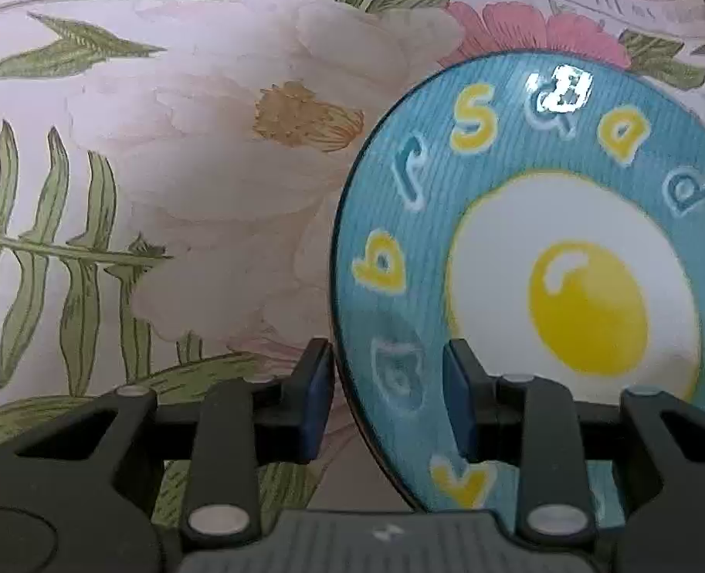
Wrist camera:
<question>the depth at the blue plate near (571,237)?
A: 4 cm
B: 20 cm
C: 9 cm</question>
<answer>B</answer>
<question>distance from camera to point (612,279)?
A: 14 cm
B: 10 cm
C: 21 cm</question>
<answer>C</answer>
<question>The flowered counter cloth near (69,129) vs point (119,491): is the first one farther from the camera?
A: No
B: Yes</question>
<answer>B</answer>
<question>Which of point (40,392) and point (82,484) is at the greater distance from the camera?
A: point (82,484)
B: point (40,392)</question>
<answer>B</answer>
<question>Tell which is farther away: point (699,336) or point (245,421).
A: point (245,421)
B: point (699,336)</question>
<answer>B</answer>
